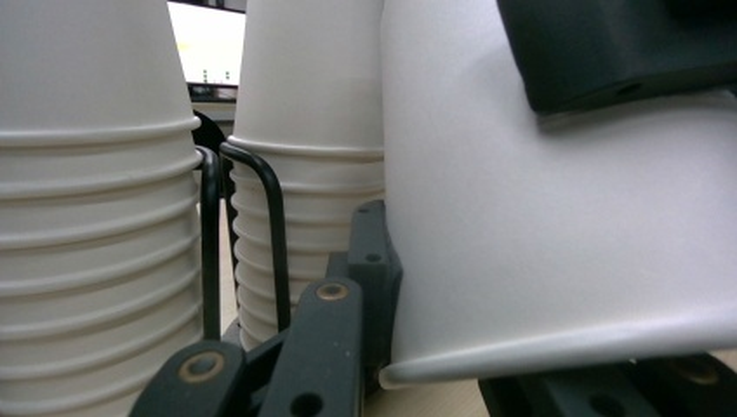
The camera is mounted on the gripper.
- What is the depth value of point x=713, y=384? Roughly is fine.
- 54 mm
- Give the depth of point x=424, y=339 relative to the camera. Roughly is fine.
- 75 mm
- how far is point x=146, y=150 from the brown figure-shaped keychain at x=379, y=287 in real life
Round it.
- No brown figure-shaped keychain in view, so I can't say.
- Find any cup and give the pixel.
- x=555, y=235
